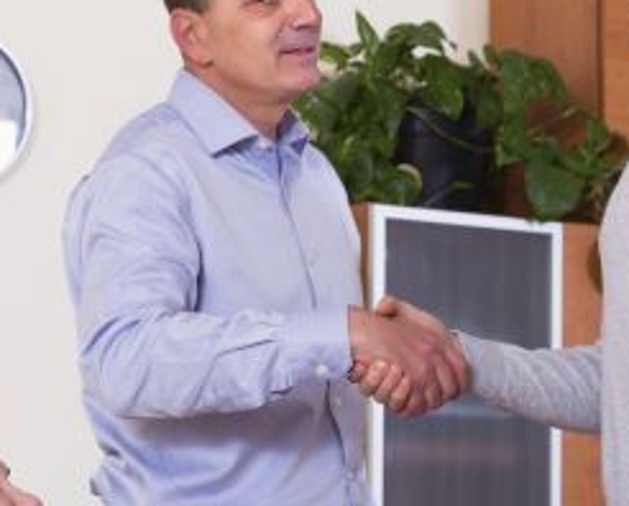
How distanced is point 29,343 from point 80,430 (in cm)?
19

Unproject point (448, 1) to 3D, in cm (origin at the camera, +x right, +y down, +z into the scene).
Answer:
(28, -53, 471)

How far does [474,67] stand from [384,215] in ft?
1.53

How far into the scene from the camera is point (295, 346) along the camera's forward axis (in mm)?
2385

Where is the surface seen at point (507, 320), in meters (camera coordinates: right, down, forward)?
(0.36, 0.13, 4.20)

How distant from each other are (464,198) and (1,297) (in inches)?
35.5

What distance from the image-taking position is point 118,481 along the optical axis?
2605 millimetres

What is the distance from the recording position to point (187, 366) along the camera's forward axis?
2.38 meters

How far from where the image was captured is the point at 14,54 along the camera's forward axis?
13.9 ft

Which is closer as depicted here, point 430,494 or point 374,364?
point 374,364

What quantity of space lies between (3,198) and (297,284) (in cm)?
161

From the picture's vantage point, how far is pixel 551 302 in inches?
167

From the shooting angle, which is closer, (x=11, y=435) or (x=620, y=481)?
(x=620, y=481)

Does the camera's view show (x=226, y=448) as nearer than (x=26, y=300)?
Yes

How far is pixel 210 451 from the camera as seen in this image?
2.57 m

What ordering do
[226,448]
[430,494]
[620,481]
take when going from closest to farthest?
[620,481]
[226,448]
[430,494]

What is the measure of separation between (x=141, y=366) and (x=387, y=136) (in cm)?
188

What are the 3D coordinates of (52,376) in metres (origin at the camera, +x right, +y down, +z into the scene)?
(-0.49, 0.23, 4.19)

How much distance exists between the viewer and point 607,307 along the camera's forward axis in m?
2.26

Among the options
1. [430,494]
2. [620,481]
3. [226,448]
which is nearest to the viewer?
[620,481]

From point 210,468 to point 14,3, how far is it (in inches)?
73.6

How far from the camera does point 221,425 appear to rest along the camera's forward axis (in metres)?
2.58

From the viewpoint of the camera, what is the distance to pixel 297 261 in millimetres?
2708
